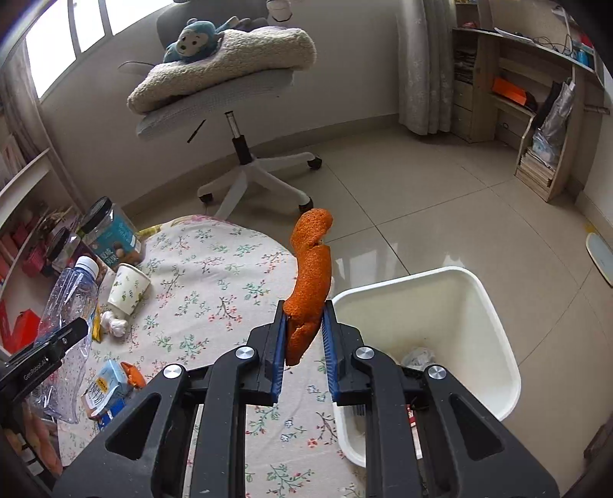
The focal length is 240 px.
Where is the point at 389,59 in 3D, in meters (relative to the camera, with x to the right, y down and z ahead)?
(0.483, -1.116, 0.984)

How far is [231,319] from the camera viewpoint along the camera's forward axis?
307mm

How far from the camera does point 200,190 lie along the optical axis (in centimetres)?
99.7

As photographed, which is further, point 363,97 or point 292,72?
point 363,97

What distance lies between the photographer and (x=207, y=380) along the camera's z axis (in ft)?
0.224

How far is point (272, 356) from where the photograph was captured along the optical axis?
0.254ft

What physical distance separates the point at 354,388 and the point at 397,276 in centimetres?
59.3

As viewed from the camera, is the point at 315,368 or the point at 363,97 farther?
the point at 363,97

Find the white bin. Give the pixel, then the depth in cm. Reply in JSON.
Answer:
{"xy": [494, 318], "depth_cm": 22.2}

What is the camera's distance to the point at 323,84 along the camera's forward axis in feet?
3.443

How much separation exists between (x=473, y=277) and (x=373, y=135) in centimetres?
120.2

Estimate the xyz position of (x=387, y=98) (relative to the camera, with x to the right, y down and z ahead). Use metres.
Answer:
(0.497, -0.931, 1.166)

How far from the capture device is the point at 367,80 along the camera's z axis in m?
1.068

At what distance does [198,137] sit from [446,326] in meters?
1.331

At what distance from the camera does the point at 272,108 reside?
1.089 m

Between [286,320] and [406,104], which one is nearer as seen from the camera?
[286,320]

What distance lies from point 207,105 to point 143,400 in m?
0.626

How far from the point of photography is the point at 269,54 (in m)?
0.409
